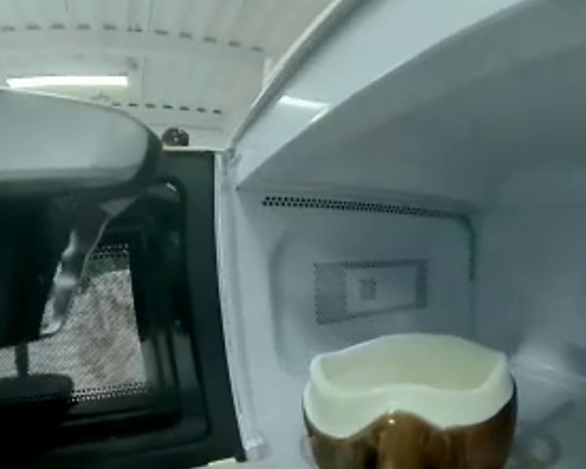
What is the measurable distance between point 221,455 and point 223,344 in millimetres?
91

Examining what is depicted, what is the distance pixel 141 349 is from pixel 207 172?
0.429 ft

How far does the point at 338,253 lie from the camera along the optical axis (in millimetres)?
279

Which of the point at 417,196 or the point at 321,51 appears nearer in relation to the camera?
the point at 321,51

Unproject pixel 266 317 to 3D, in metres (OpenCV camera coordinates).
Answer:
(-0.021, 0.059, 0.236)

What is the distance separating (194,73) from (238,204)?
426.4 cm

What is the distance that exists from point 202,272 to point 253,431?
0.417 ft

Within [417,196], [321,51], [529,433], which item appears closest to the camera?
[321,51]

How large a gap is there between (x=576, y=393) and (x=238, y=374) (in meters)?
0.285

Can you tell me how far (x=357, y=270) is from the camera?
293 mm

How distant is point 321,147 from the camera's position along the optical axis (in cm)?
13.5

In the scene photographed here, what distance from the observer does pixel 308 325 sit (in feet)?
0.901

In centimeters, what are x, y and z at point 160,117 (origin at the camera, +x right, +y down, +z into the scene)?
(-199.0, -172.7, 499.7)

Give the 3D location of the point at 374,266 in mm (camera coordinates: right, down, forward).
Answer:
(76, 29, 299)

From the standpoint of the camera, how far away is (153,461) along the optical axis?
21.9 cm

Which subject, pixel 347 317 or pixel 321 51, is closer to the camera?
pixel 321 51

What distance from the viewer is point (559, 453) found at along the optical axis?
0.383ft

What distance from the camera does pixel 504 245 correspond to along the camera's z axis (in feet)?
0.955

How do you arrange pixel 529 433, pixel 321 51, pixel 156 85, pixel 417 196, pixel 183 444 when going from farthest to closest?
pixel 156 85 → pixel 417 196 → pixel 183 444 → pixel 529 433 → pixel 321 51

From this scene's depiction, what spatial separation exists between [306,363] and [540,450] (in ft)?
0.639

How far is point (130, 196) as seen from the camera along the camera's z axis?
12.1 cm

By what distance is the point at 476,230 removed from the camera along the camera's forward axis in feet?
1.043

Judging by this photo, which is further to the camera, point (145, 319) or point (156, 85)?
point (156, 85)
